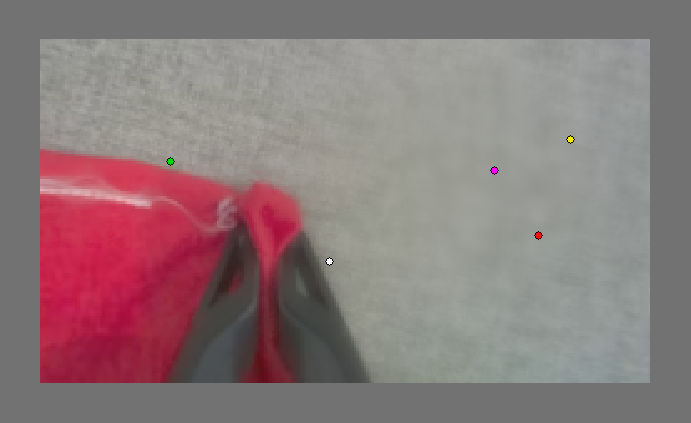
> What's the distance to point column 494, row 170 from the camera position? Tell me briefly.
The depth is 4.3 in.
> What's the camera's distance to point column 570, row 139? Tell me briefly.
I'd estimate 4.5 in.
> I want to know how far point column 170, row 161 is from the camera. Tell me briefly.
3.7 in from the camera.
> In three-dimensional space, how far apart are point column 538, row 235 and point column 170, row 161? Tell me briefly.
They're about 3.2 in apart.
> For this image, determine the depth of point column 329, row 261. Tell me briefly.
Looks like 3.9 in.
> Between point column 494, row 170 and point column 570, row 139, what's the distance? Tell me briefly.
Somewhere around 0.8 in.
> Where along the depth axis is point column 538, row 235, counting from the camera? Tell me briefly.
The depth is 4.4 in.
